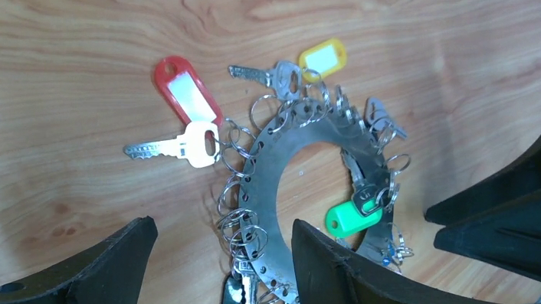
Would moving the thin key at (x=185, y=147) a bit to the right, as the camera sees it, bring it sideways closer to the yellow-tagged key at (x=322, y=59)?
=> yes
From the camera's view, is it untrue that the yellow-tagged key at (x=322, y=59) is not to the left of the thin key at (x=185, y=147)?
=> no
